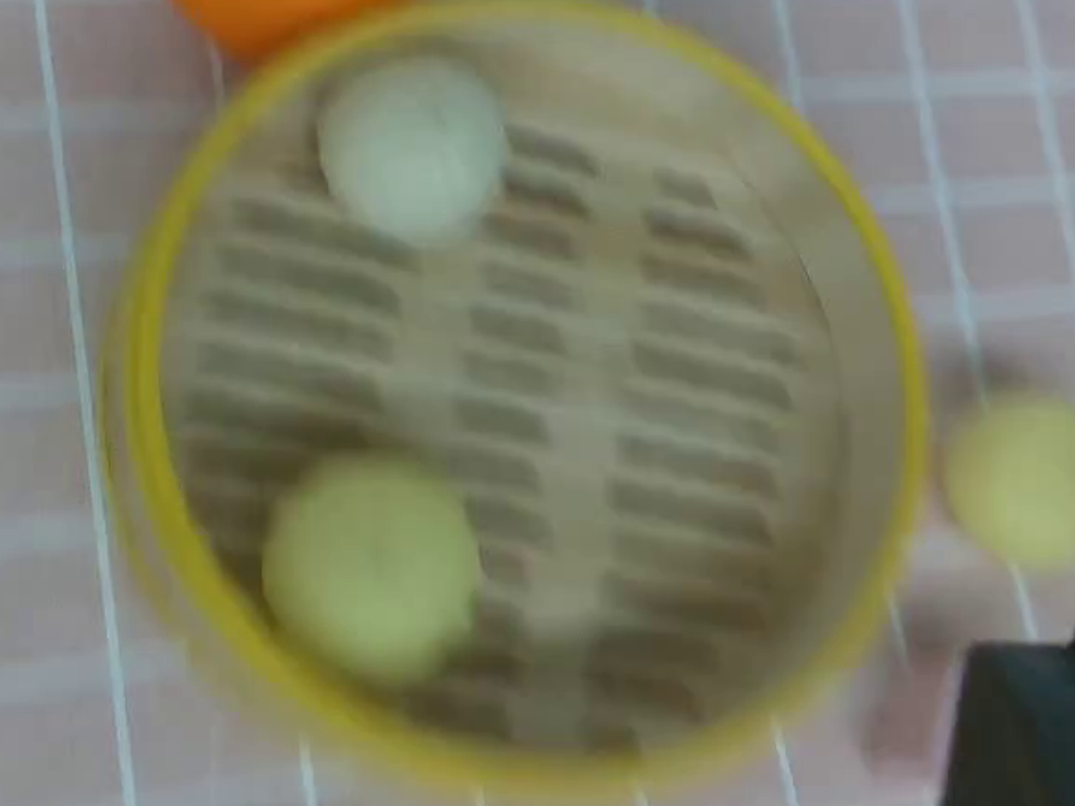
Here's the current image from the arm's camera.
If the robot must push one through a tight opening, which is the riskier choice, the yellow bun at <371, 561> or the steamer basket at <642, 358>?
The steamer basket
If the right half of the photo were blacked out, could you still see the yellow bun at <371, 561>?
Yes
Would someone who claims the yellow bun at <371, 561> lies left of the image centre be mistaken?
No
